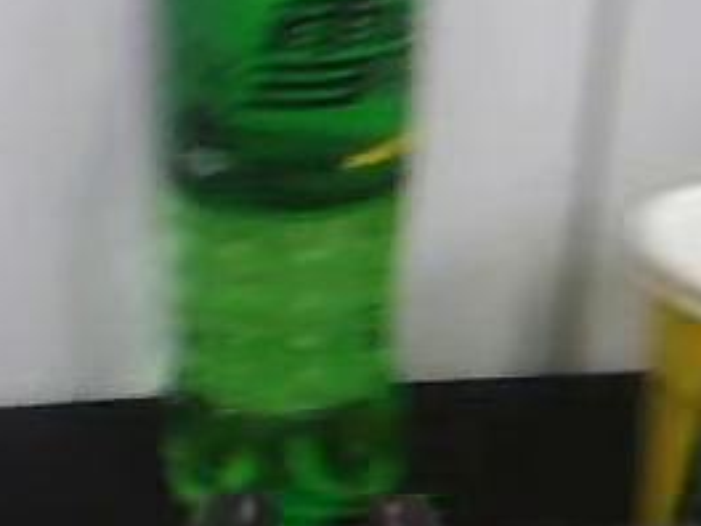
depth from camera for the spot at pixel [659, 471]
(Unit: inches) Roughly is fine. Number only. Answer: 13
is the spot at pixel [306, 67] closer than 6 in to the camera Answer: No.
What's the range from the camera to the spot at pixel [171, 240]? (Unit: inches) Roughly is fine. Number only. Answer: 12
I'd like to know the distance between the spot at pixel [635, 30] and the spot at pixel [171, 240]. (Unit: inches) Roughly is fine. Number only. Answer: 6
Could you tell me how far apart the spot at pixel [659, 471] and the spot at pixel [487, 142] really are? (Unit: inches) Roughly is fine. Number only. Answer: 4
Find the distance between the spot at pixel [635, 30] and the camera. (Unit: inches) Roughly is fine. Number only. Answer: 14
